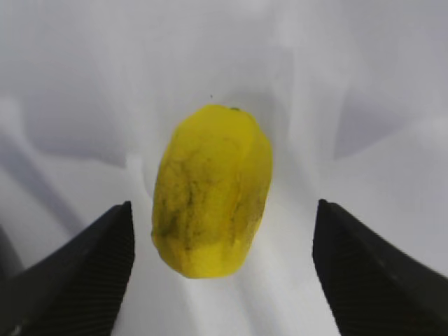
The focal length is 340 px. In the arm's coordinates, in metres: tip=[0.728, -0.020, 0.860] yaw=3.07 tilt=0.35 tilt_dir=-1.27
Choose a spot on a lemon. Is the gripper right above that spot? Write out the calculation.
Lemon: pixel (211, 191)
Where the gripper would land: (222, 227)
Error right in the image ≈ -0.003 m
Error up in the image ≈ 0.014 m
Image right, in the arm's axes = (cos(yaw), sin(yaw)) = (cos(3.07), sin(3.07)) = (-0.997, 0.072)
Image up, in the arm's axes = (-sin(yaw), cos(yaw)) = (-0.072, -0.997)
Move = error right * image right + error up * image up = -0.003 * (-0.997, 0.072) + 0.014 * (-0.072, -0.997) = (0.002, -0.014) m
New position = tip + move = (0.728, -0.020) + (0.002, -0.014) = (0.730, -0.034) m
Length of the move = sqrt(0.002^2 + (-0.014)^2) = 0.014 m
Lined up (within 0.02 m)? 0.014 < 0.02, so yes
